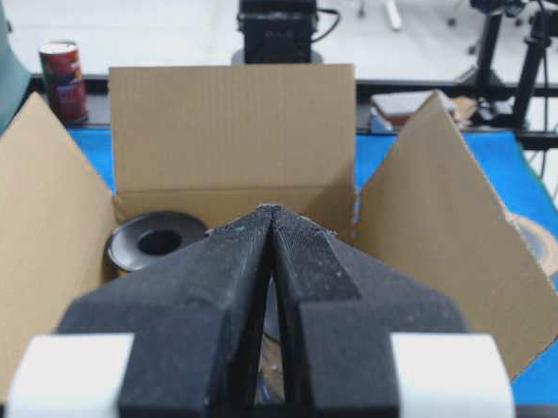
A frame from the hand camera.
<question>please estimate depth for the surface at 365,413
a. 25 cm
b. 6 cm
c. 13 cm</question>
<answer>b.</answer>
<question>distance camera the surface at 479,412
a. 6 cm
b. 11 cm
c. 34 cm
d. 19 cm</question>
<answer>a.</answer>
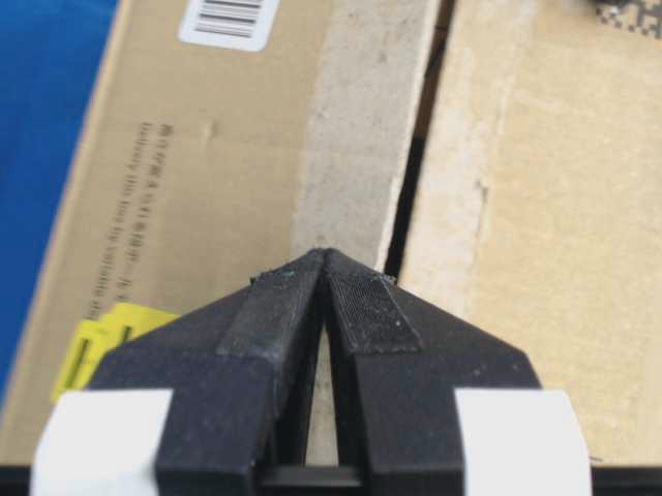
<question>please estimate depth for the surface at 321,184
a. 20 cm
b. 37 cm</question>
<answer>a.</answer>
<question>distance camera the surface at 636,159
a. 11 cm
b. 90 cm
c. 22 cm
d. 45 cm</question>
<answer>c.</answer>
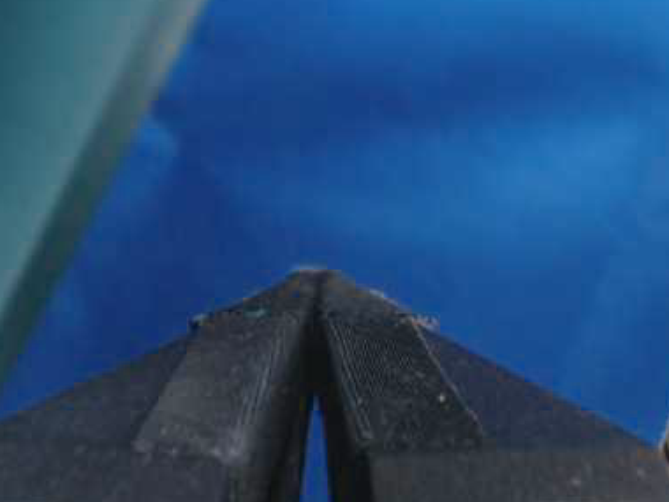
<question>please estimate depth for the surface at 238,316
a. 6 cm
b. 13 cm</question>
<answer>b.</answer>
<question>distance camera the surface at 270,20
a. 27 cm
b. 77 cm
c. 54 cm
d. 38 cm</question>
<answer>d.</answer>
